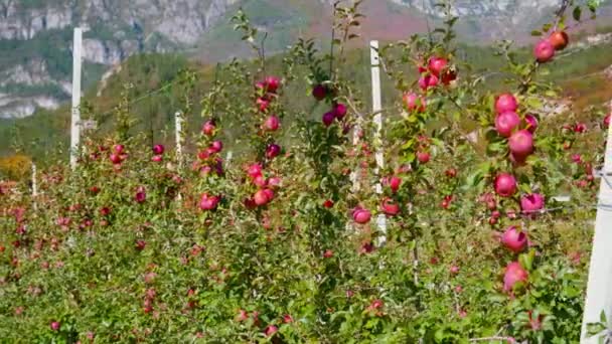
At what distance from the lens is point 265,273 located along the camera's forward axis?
4031 millimetres

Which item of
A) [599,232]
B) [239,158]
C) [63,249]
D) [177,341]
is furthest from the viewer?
[63,249]

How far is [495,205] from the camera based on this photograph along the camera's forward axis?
3.84 metres

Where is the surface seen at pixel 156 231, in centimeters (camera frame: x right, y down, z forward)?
(-117, 47, 638)

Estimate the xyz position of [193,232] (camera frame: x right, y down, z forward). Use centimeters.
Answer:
(-83, 45, 605)

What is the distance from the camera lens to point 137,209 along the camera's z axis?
26.1 ft

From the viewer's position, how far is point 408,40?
3.37 m

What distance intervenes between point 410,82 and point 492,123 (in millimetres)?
996

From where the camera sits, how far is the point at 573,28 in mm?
2500

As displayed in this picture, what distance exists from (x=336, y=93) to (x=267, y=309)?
115cm

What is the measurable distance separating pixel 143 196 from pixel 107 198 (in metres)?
0.53

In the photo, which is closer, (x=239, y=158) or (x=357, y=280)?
(x=357, y=280)

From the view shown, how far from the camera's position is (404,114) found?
3240 mm

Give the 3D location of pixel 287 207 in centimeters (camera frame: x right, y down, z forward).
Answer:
(-11, 22, 498)

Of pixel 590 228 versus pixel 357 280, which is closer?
pixel 357 280

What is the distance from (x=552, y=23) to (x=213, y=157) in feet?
8.94

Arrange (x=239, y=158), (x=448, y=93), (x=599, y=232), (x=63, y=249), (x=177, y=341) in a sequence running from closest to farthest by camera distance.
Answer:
1. (x=599, y=232)
2. (x=448, y=93)
3. (x=177, y=341)
4. (x=239, y=158)
5. (x=63, y=249)

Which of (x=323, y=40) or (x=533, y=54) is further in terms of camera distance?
(x=323, y=40)

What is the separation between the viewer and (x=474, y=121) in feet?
8.47

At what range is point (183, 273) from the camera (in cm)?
583

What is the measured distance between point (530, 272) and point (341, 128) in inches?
54.0

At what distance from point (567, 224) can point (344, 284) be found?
333cm

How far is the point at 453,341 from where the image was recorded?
10.7 ft
